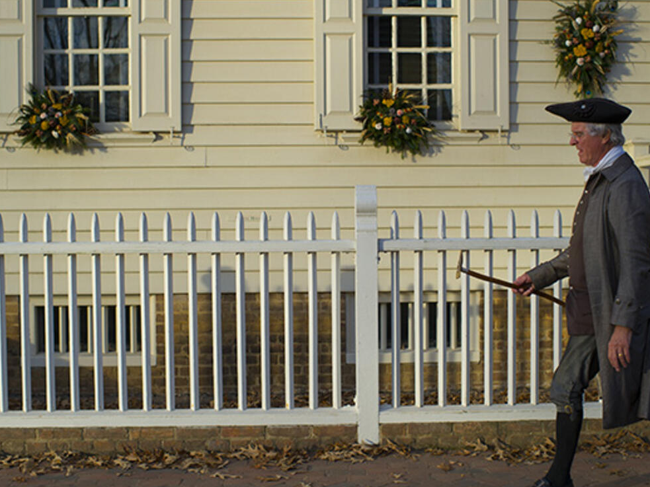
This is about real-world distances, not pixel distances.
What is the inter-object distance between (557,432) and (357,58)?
161 inches

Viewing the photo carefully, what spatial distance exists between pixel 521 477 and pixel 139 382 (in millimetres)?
3873

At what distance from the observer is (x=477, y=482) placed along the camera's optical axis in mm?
4799

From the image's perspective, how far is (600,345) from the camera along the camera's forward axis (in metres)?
4.20

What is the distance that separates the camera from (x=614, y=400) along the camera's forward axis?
13.7ft

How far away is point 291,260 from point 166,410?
1165mm

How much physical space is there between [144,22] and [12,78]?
1.17 m

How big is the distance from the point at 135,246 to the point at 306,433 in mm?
1504

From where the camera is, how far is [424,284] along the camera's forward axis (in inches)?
293

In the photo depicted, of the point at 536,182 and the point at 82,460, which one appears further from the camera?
the point at 536,182

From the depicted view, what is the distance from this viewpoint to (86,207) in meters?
7.66

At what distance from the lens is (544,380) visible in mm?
7473

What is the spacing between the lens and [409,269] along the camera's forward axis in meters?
7.55

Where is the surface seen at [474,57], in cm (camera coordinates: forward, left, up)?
(757, -125, 155)

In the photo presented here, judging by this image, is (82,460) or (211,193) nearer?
(82,460)

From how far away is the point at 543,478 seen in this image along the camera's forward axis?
14.9 ft

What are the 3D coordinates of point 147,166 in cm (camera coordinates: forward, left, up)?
(763, 147, 64)

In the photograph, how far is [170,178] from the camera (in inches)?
301

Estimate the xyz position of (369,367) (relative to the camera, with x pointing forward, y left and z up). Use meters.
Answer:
(5.36, -0.26, -0.73)

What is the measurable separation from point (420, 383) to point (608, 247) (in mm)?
1720

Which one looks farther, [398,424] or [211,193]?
[211,193]
